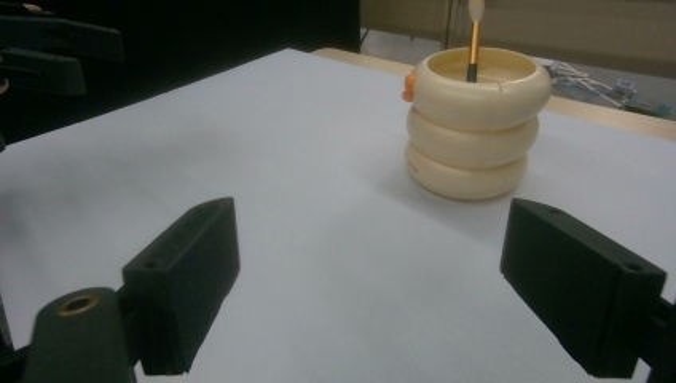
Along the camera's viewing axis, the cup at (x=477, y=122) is 238 millimeters out.
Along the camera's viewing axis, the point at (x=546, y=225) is 82 millimeters out.
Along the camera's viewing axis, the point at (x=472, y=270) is 237 millimeters out.
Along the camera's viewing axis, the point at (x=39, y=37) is 275 millimeters out.
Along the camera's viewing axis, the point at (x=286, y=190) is 324 millimeters out.
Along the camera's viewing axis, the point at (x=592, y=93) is 1782 millimeters out.
